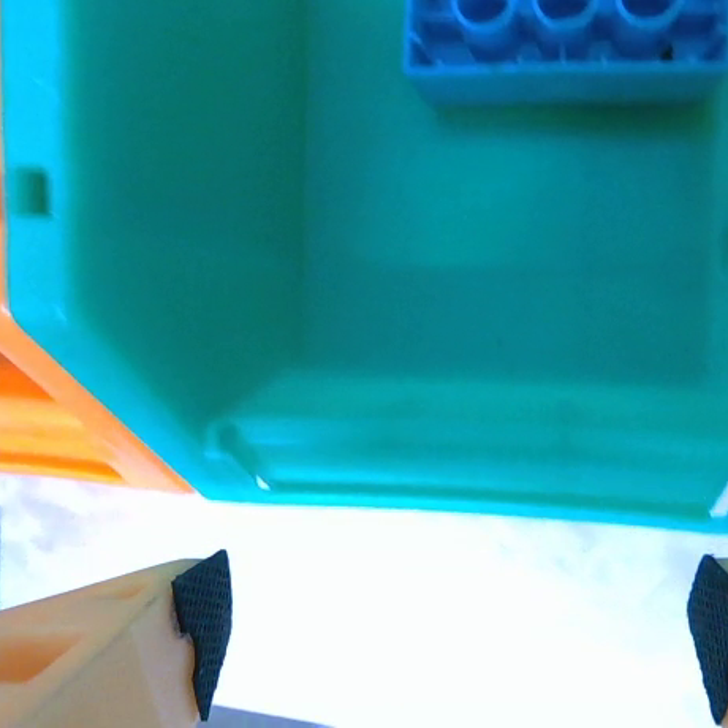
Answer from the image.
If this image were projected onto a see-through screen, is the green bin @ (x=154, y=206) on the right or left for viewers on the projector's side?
left
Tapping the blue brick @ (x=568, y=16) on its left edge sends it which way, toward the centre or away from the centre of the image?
away from the centre
